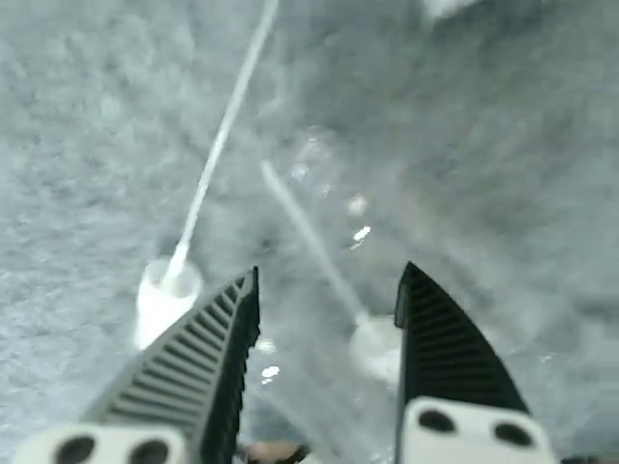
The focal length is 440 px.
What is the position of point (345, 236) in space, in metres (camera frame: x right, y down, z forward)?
(0.015, 0.000, 0.175)

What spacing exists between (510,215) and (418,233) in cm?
3.6

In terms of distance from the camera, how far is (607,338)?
0.687 feet

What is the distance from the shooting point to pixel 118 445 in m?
0.069

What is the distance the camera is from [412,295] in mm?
115

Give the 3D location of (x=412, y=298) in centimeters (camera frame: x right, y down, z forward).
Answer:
(2.7, 1.6, 11.4)

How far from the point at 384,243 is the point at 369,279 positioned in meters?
0.019

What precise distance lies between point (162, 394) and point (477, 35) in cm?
13.4

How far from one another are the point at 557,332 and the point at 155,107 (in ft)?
0.661

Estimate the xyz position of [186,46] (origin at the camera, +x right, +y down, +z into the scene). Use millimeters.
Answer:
(-40, -61, 141)

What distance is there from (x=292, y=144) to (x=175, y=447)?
11.0cm

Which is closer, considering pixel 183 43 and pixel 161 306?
pixel 183 43

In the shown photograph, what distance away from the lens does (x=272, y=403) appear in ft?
0.775

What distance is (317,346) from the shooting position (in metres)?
0.212

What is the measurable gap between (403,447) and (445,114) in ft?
0.374

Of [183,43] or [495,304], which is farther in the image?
[495,304]

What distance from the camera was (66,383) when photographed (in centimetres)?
22.9

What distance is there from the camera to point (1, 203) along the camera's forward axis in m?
0.174

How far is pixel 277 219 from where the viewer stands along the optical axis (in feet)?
0.570

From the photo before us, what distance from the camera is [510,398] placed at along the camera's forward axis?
0.267 ft
